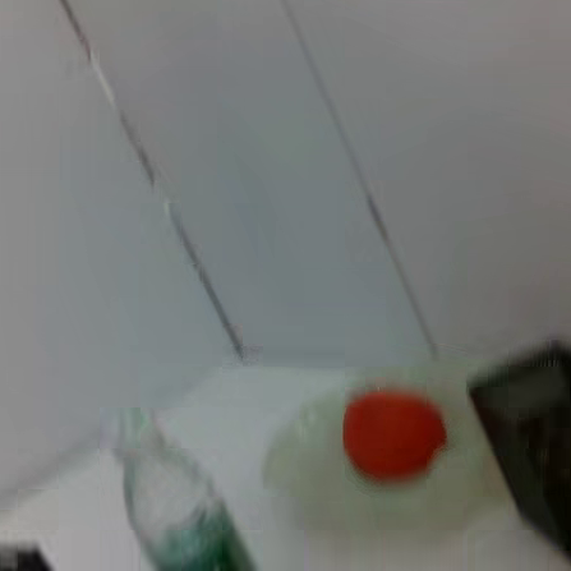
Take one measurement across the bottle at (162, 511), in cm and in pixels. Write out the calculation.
True size: about 5.6 cm
Edges: (132, 527), (213, 487)
Size in the image = sqrt((213 - 132)^2 + (527 - 487)^2) = 90 px
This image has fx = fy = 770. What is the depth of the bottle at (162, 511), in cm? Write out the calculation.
Depth = focal length * true size / size in the image = 770 * 5.6 / 90 = 47.9 cm
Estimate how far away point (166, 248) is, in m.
1.050
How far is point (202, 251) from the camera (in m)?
1.035
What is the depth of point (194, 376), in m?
1.077
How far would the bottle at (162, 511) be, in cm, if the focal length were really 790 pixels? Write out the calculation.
Depth = focal length * true size / size in the image = 790 * 5.6 / 90 = 49.2 cm
